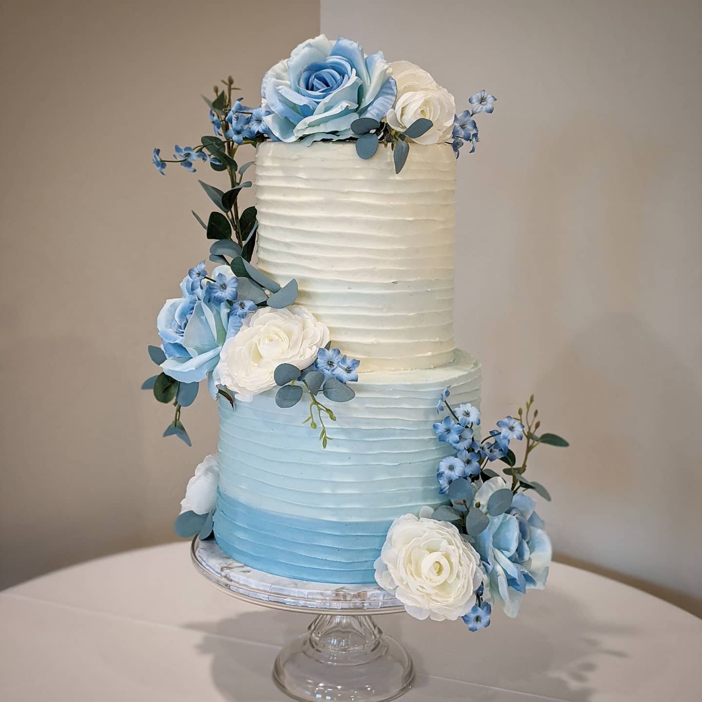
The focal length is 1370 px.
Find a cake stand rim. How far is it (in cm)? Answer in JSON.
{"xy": [293, 608], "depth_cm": 103.7}
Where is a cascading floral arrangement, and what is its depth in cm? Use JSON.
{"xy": [245, 290], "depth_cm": 105.8}
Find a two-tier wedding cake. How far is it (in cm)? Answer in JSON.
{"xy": [345, 347], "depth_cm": 106.7}
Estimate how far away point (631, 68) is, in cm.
138.4
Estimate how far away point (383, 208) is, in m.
1.05
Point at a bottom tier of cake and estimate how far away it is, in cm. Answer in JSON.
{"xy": [334, 480], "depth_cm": 105.5}
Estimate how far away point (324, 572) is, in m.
1.06
